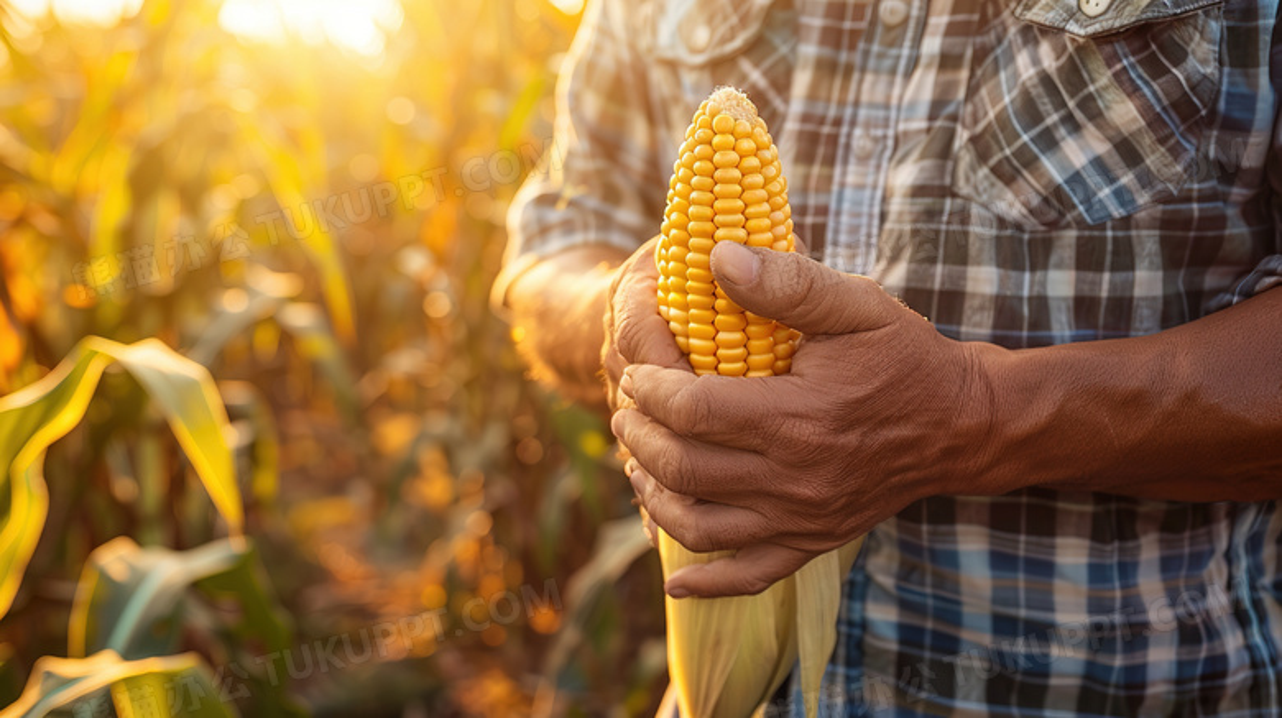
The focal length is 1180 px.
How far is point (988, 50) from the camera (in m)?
0.56
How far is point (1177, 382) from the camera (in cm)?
49.6
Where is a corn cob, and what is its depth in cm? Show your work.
Location: (722, 212)
Opposite edges: (722, 373), (725, 87)
Size in the image = √((725 - 722)² + (373 - 87)²) = 286 px
Physical size ≈ 11.5 cm
Depth = focal length × physical size / size in the image = 1180 × 11.5 / 286 = 47.4 cm
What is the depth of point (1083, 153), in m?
0.54
